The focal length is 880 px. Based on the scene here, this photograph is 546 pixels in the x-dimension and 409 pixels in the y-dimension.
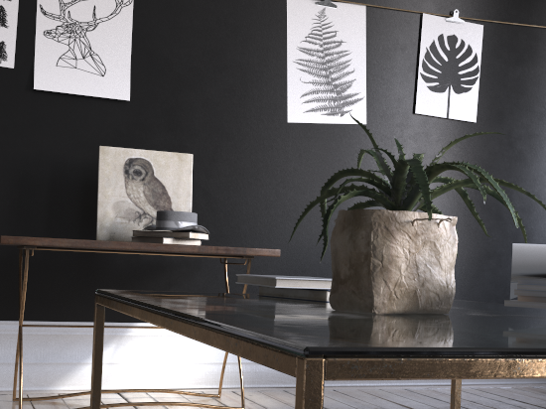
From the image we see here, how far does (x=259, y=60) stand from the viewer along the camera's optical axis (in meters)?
4.68

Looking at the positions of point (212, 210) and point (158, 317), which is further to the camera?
point (212, 210)

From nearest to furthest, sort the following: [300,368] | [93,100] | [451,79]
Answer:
[300,368] → [93,100] → [451,79]

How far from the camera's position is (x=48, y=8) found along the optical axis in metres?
4.32

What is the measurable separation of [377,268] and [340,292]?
3.9 inches

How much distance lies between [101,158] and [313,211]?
122cm

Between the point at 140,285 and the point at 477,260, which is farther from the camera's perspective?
the point at 477,260

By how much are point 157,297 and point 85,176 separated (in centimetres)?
251

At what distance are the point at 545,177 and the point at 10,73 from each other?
3081mm

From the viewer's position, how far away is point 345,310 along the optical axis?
165 centimetres

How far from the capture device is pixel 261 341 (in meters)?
1.04

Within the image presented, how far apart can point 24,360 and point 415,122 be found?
2450mm

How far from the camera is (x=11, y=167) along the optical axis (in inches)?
166

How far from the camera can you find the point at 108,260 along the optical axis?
4358mm

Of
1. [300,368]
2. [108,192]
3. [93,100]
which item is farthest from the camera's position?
[93,100]

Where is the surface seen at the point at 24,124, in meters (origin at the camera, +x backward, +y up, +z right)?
(-4.26, 0.38, -1.18)

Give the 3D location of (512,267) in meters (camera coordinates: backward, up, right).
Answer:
(-1.55, -0.11, 0.43)

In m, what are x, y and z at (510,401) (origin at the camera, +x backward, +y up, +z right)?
(-4.39, -1.00, 1.21)

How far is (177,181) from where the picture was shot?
4185 mm

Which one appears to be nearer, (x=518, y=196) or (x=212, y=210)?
(x=212, y=210)

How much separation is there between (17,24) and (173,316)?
125 inches

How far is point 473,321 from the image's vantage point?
59.6 inches

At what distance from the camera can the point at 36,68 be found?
428 centimetres
